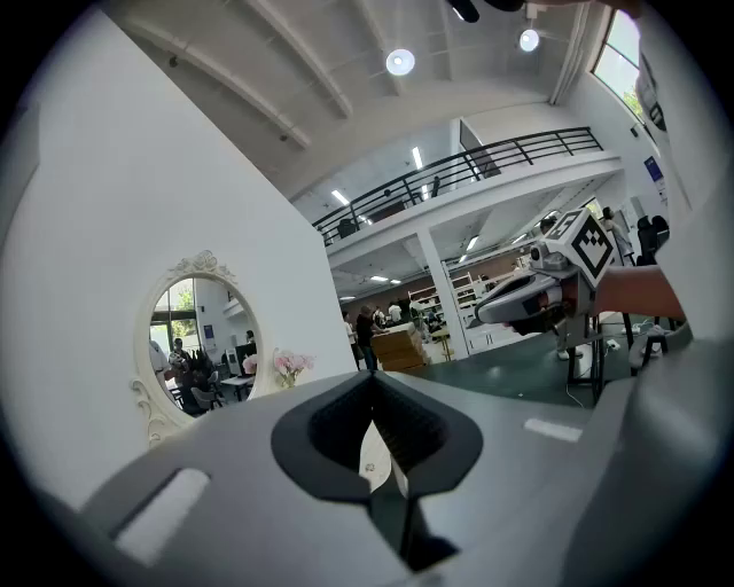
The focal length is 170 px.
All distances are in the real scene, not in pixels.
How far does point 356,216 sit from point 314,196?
2.137 metres

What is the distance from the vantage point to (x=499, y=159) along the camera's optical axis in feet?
7.824

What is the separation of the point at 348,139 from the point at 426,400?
4958 millimetres

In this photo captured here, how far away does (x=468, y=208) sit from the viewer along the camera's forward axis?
2.565 metres

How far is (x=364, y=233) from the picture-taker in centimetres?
327.4

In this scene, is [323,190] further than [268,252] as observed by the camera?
Yes

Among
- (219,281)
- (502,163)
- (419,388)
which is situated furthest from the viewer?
(502,163)

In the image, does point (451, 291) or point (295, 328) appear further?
point (451, 291)

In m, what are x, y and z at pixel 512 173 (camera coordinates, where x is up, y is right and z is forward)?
(2.005, 2.429, 2.108)

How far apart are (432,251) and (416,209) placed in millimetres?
823

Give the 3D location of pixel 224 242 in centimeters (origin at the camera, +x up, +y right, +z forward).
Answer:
(22.2, -66.1, 64.0)

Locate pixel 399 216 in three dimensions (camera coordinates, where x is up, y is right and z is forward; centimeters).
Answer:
(137.1, 55.3, 299.0)

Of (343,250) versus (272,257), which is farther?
(343,250)

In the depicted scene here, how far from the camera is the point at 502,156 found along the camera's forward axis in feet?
7.793

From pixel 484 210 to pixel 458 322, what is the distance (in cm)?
203.8

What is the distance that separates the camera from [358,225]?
348.3 centimetres

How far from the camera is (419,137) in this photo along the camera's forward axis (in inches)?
132.94

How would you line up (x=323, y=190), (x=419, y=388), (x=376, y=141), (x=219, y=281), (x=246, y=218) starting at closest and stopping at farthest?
(x=419, y=388)
(x=219, y=281)
(x=246, y=218)
(x=376, y=141)
(x=323, y=190)

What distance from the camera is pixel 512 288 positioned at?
0.215 meters

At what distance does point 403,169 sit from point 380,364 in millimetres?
5156

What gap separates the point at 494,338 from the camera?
10.555 feet

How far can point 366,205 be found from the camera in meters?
3.561

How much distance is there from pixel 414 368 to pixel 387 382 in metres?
3.397
